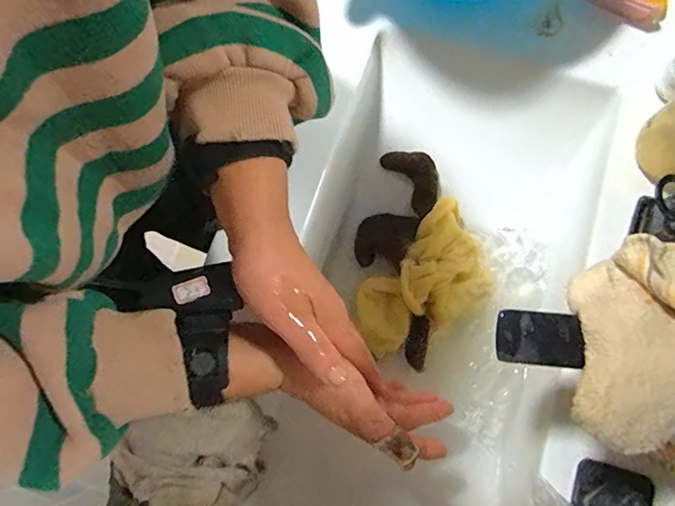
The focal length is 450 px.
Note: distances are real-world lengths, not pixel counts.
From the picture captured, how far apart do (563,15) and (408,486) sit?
1.679 ft

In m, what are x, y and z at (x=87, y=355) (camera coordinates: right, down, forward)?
(-0.146, 0.060, 0.277)

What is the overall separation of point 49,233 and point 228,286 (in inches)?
4.21

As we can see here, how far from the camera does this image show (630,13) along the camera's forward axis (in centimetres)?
43.8

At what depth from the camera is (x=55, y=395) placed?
0.260 m

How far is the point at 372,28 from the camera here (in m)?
0.478

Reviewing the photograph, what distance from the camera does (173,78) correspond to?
0.940 feet

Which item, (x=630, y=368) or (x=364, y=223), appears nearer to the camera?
(x=630, y=368)

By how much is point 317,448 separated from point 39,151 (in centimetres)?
34.9

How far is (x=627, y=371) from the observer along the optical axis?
25.8 centimetres

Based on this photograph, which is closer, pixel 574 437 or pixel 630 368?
pixel 630 368

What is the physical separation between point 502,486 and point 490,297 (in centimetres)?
19.2

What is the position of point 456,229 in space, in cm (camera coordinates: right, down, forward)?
(13.2, -2.6, 48.5)

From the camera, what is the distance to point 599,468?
14.38 inches

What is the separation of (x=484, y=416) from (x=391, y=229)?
0.751 ft

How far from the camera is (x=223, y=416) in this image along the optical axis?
379 mm

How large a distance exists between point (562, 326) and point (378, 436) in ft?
0.481

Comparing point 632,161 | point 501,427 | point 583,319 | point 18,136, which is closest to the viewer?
point 18,136

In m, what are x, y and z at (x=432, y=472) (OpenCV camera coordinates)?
(0.099, 0.225, 0.453)

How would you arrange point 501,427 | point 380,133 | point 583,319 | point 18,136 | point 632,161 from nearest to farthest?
point 18,136
point 583,319
point 632,161
point 501,427
point 380,133

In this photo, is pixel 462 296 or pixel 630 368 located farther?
pixel 462 296

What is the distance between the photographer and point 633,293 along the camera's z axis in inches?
11.65

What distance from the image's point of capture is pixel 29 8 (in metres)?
0.212
